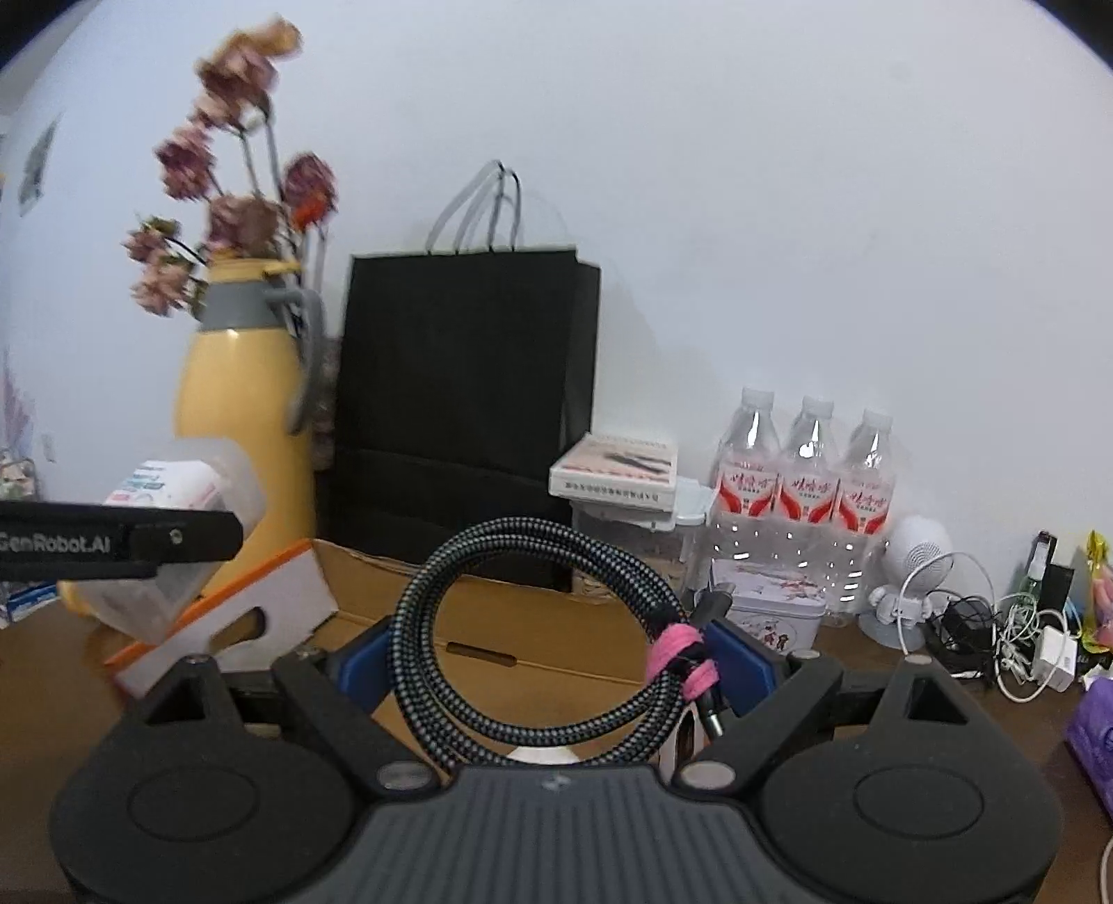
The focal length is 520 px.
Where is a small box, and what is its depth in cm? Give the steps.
Location: (600, 469)
Endpoints: (554, 464), (676, 479)
Apparent span = sqrt((676 - 554)**2 + (479 - 464)**2) = 123 px
Physical span ~ 9.7 cm
Distance = focal length * physical span / apparent span = 520 * 9.7 / 123 = 41.0 cm
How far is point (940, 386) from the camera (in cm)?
42.9
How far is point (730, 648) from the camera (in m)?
0.12
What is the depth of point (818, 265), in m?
0.44
